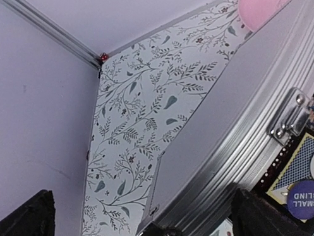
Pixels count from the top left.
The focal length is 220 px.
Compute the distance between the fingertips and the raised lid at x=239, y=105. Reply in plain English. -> Estimated at 2.7 inches.
